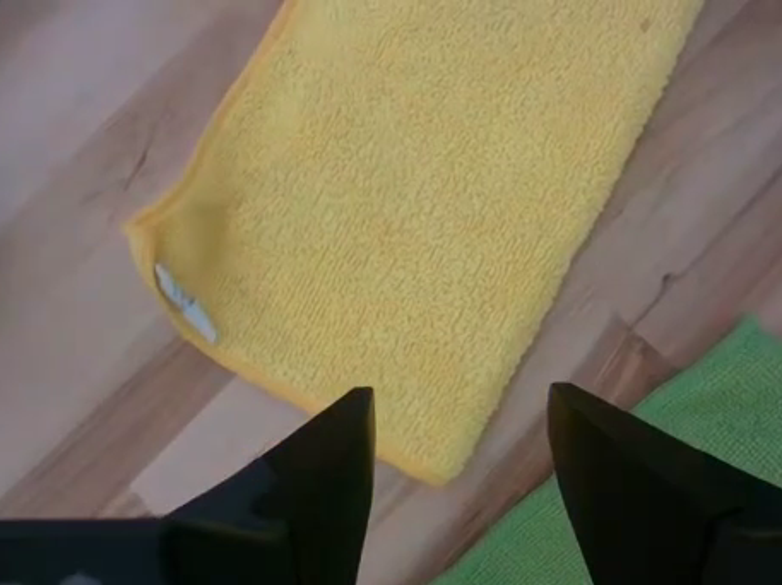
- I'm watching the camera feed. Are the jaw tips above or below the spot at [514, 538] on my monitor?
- above
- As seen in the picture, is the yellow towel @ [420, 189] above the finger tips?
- yes
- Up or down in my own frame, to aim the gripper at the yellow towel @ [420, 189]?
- up
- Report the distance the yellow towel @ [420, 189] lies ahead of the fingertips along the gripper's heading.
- 0.132m
